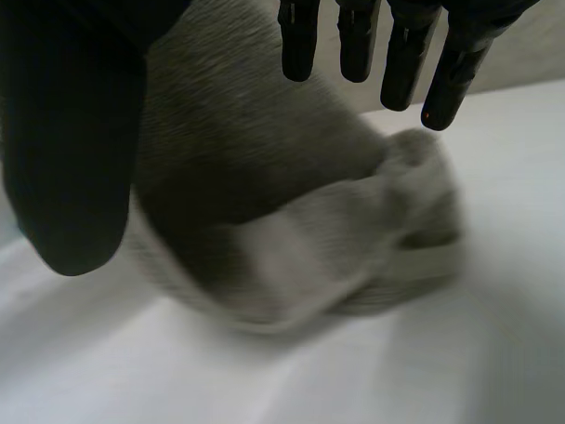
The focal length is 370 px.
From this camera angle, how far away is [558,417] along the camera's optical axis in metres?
0.14

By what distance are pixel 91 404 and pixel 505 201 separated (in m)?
0.32

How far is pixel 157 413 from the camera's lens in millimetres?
203

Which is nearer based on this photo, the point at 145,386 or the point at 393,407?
the point at 393,407

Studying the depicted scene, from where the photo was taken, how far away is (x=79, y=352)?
0.27m

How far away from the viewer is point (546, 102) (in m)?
0.45

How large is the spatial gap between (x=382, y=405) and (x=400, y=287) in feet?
0.26

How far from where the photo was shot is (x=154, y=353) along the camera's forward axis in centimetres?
24.3

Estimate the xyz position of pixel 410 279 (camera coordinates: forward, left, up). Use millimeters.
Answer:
(227, -79, -42)

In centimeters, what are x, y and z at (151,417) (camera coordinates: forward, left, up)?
(20.3, 7.3, -11.4)

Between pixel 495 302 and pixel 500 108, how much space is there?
0.38m

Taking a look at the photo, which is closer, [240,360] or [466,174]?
[240,360]

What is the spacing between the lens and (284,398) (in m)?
0.18

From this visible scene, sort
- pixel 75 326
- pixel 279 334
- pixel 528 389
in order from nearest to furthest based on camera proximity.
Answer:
pixel 528 389
pixel 279 334
pixel 75 326

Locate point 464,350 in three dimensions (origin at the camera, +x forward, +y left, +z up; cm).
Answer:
(17.3, -8.6, -6.6)

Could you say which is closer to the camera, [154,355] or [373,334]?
[373,334]

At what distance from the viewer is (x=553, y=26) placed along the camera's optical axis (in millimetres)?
501

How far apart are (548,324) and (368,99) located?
579 millimetres

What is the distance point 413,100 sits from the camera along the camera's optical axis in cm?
63.8

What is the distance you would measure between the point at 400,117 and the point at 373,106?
0.384ft

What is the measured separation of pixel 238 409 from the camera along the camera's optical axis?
0.613ft

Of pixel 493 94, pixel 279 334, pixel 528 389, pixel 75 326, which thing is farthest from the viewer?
pixel 493 94

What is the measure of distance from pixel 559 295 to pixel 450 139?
275mm
